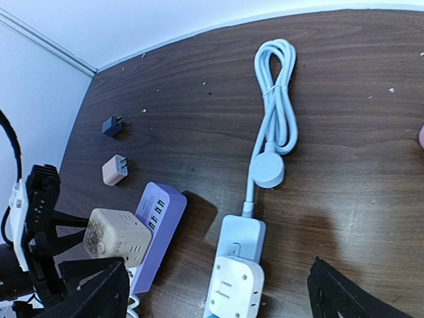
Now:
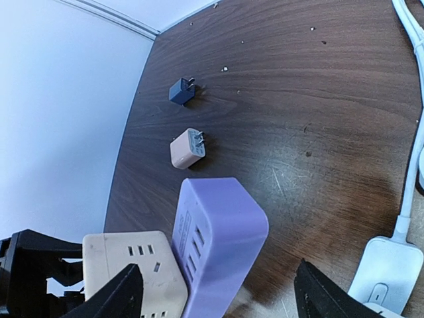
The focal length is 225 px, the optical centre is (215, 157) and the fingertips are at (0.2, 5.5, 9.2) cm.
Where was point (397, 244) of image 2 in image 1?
[242, 217]
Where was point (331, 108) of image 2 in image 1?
[208, 139]
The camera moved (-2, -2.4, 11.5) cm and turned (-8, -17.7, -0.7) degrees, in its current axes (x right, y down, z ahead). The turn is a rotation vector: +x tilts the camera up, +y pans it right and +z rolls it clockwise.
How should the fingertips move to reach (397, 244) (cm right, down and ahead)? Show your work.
Same point in image 1: (242, 217)
Lens distortion: too large to triangulate
Estimated depth ≈ 10.4 cm
Right of the camera ≈ 11.8 cm
Down from the camera ≈ 5.6 cm
Offset = (right, down, depth) − fingertips = (11.8, 5.6, 10.4) − (0.2, 5.5, 9.2) = (11.6, 0.1, 1.2) cm
Between the fingers? no
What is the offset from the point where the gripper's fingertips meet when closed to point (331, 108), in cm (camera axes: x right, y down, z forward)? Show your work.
Same point in image 1: (208, 139)
Lens distortion: too large to triangulate
Estimated depth ≈ 18.6 cm
Right of the camera ≈ 10.8 cm
Down from the camera ≈ -4.6 cm
Offset = (right, down, depth) − fingertips = (10.8, -4.6, 18.6) − (0.2, 5.5, 9.2) = (10.6, -10.1, 9.4) cm
Between the fingers? no
